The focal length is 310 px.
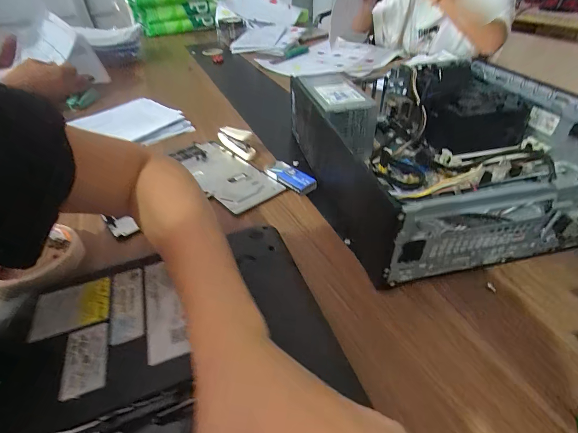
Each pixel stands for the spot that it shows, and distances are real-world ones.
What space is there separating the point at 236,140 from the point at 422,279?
1.132 ft

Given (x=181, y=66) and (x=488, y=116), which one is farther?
(x=181, y=66)

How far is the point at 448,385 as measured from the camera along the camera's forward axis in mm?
231

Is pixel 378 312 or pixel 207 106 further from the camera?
pixel 207 106

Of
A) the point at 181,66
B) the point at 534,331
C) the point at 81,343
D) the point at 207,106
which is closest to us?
the point at 81,343

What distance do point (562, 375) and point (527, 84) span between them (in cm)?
43.7

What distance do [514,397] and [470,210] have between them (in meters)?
0.14

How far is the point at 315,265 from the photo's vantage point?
0.32 m

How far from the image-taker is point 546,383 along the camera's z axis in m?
0.23

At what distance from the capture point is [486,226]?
26.9cm

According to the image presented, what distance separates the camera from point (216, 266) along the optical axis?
20.5cm

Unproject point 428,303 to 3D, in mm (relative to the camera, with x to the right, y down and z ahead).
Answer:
(129, 80, 284)

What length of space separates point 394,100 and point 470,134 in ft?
0.52

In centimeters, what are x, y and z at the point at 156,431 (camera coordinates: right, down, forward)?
(-8.0, 13.0, 18.5)

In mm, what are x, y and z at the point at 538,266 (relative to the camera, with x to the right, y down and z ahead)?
(255, 51, 313)

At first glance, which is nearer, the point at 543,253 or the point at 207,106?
the point at 543,253

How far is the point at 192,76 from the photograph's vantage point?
97.0 cm

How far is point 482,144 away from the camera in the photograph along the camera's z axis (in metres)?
0.47

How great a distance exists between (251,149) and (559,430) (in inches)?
17.86

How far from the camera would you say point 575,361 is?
0.806 ft

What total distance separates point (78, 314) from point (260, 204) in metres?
0.23

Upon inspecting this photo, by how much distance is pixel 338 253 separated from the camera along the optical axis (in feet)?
1.09

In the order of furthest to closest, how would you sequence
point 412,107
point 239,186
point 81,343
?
point 412,107, point 239,186, point 81,343
